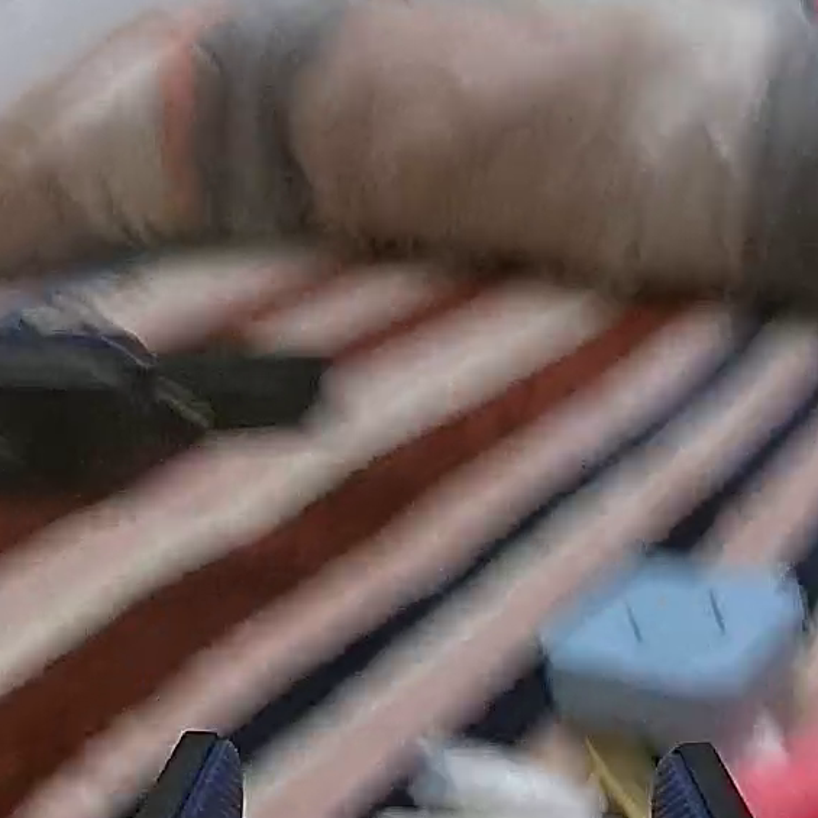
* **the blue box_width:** 4 in
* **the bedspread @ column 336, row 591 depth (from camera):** 16 in
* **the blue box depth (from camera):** 12 in
